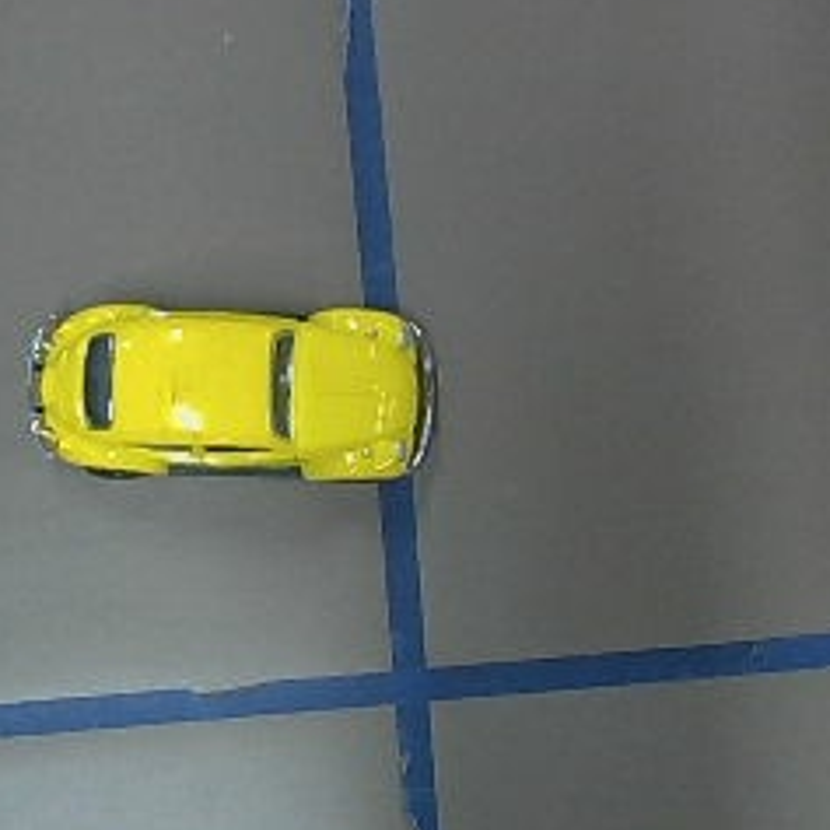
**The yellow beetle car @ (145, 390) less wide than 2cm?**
No.

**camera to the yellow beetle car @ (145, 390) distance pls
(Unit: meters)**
Close to 0.447m.

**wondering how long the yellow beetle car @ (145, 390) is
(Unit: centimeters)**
Roughly 11.3cm.

